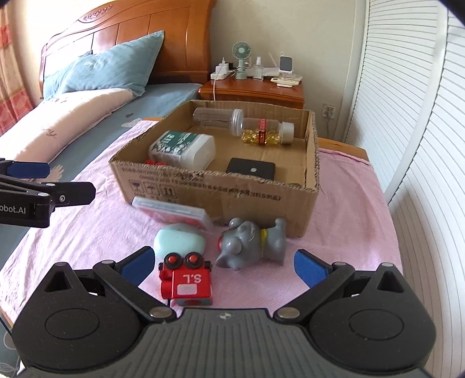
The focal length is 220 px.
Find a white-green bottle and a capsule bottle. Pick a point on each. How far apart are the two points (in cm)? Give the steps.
White-green bottle: at (182, 148), depth: about 29.3 cm
Capsule bottle: at (266, 134), depth: about 35.7 cm
Gap in the image plane: about 13.7 cm
Depth gap = 35.7 - 29.3 = 6.4 cm
Distance = sqrt(gap in the image plane^2 + depth gap^2) = sqrt(13.7^2 + 6.4^2) = 15.1 cm
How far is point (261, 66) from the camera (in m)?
0.959
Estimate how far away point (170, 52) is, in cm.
96.8
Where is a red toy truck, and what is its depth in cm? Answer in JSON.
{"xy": [187, 280], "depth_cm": 19.1}
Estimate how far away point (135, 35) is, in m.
0.943
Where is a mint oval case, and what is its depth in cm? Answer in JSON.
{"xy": [178, 241], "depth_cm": 22.9}
